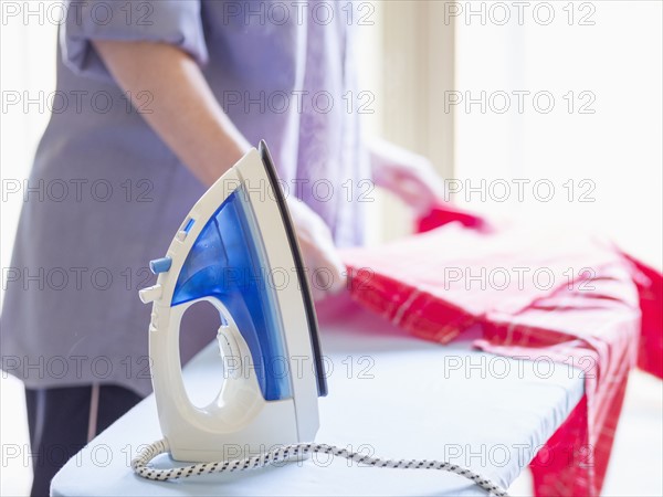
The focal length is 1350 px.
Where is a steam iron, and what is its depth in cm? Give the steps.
Location: (248, 316)
Edge pixels: (239, 457), (250, 150)
Apparent size = √((250 - 239)² + (457 - 150)²) = 307 px
True size ≈ 27.5 cm
Depth = focal length · true size / apparent size = 1350 · 27.5 / 307 = 120.9 cm
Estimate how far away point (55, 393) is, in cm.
151.6
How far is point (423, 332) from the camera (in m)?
1.57
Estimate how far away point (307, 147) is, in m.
1.69
